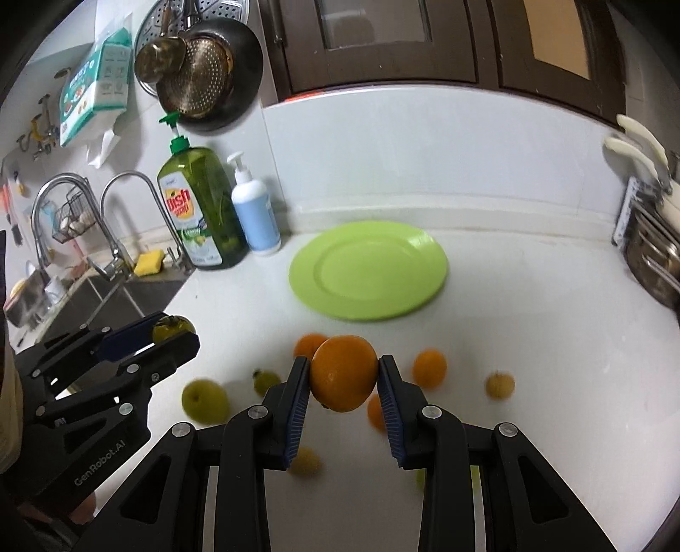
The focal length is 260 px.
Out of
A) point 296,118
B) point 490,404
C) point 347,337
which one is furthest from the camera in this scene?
point 296,118

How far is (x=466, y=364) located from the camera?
0.790 ft

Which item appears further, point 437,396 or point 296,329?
point 296,329

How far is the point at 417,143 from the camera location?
0.356m

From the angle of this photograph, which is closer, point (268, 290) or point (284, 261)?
point (268, 290)

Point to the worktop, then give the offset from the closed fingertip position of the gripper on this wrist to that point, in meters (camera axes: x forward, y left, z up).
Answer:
[531,339], offset (0.114, -0.216, -0.019)

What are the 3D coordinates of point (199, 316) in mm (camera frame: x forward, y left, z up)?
(354, 220, -38)

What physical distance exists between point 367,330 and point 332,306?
0.163 feet

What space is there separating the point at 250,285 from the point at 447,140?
391 mm

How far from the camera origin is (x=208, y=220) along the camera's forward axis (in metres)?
0.371

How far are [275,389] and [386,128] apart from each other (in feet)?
1.311

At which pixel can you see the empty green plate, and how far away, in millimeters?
(368,270), 369 millimeters

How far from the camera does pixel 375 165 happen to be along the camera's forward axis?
1.299 ft

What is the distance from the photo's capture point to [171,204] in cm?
35.0

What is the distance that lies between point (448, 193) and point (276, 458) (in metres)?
0.451

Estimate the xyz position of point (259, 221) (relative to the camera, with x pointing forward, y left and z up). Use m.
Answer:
(0.400, 0.137, 0.116)

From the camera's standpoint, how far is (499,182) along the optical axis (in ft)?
1.201

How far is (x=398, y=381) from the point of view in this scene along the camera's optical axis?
0.096 meters

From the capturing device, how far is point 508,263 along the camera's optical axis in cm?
34.6
